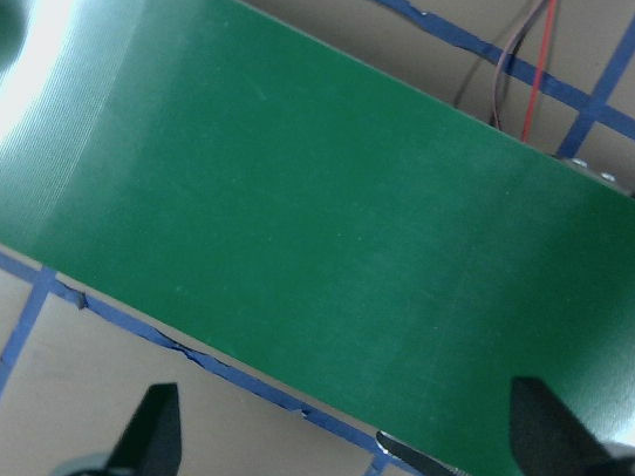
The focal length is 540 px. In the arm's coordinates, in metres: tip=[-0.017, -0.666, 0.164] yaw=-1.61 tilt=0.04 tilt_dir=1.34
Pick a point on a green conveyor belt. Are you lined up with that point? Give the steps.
Green conveyor belt: at (128, 126)
Going straight down, the gripper lands at: (335, 301)
Error right in the image: about -0.090 m
Error up in the image: about 0.082 m
Image right, in the arm's axes = (cos(yaw), sin(yaw)) = (cos(-1.61), sin(-1.61)) = (-0.039, -0.999)
Image up, in the arm's axes = (-sin(yaw), cos(yaw)) = (0.999, -0.039)
Move = error right * image right + error up * image up = -0.090 * (-0.039, -0.999) + 0.082 * (0.999, -0.039) = (0.085, 0.087) m
Target = tip + move = (-0.017, -0.666) + (0.085, 0.087) = (0.068, -0.579) m
Length of the move = sqrt(0.085^2 + 0.087^2) = 0.122 m
Lined up (within 0.02 m)? 0.122 >= 0.02, so no
